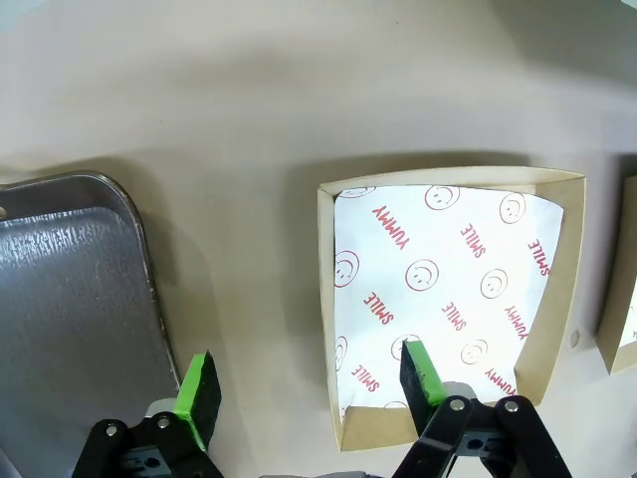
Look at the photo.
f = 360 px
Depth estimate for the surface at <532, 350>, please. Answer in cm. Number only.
19.1
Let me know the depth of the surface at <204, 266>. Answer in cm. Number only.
17.3
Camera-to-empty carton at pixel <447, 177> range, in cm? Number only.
15.7
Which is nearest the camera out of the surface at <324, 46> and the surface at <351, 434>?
surface at <324, 46>
